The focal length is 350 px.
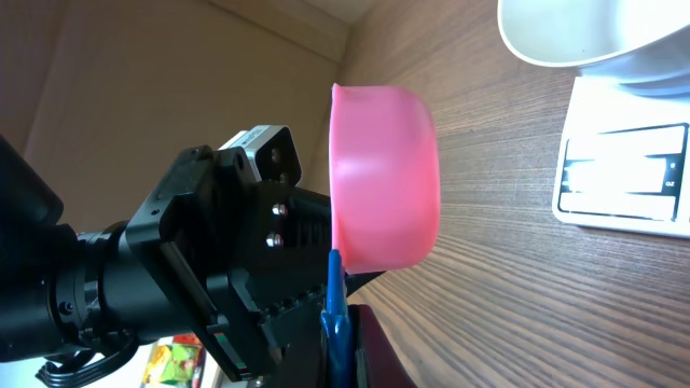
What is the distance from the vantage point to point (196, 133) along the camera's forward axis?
0.81 metres

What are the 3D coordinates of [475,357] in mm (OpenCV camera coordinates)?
(115, 141, 298)

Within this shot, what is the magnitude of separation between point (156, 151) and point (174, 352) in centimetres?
169.3

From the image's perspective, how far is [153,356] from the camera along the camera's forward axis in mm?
2005

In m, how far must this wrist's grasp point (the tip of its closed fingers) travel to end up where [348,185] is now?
0.04

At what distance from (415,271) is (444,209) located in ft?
0.26

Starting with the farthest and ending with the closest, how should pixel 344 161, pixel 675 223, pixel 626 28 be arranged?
pixel 626 28 → pixel 675 223 → pixel 344 161

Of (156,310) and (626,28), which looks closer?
(156,310)

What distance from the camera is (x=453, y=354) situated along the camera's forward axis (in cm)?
32.1

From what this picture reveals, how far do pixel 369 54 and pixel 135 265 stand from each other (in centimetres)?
70.3

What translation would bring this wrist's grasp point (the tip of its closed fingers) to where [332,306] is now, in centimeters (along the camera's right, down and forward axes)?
(-0.2, -0.8, -1.2)

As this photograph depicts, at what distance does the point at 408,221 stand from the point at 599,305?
0.20 m

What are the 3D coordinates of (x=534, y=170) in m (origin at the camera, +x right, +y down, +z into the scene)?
(0.164, -0.019, 0.296)

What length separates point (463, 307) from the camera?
0.33 metres

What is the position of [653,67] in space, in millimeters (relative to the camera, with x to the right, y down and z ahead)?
(146, -59, 162)

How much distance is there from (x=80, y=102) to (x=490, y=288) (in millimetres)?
849

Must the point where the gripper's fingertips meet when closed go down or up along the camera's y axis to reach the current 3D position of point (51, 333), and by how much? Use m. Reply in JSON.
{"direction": "down", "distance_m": 0.025}

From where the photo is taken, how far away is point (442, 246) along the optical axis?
0.38m

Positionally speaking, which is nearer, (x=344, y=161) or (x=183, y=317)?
(x=344, y=161)

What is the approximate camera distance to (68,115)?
72.5 cm

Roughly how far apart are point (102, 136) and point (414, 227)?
2.760 feet

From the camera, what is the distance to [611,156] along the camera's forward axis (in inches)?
8.74

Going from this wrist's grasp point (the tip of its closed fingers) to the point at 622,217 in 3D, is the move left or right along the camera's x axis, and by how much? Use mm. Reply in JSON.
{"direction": "right", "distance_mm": 171}

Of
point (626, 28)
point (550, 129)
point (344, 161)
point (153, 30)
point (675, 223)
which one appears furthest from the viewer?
point (153, 30)

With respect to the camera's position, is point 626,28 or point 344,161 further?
point 626,28

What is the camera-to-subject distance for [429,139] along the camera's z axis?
11.5 centimetres

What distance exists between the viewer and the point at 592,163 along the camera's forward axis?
23.3 centimetres
